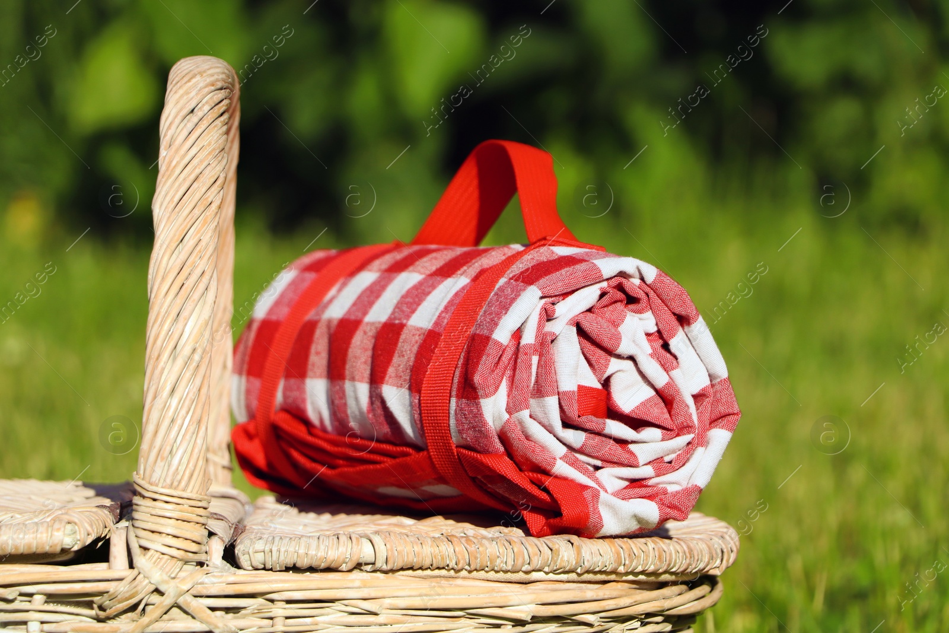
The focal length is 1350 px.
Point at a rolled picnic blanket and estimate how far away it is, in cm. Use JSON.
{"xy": [487, 372], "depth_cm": 73.7}
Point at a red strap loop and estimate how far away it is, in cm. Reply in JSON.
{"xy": [496, 194], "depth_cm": 91.6}
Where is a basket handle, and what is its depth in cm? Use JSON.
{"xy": [186, 327], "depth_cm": 71.1}
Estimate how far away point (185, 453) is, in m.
0.709
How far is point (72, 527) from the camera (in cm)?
69.9
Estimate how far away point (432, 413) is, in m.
0.757
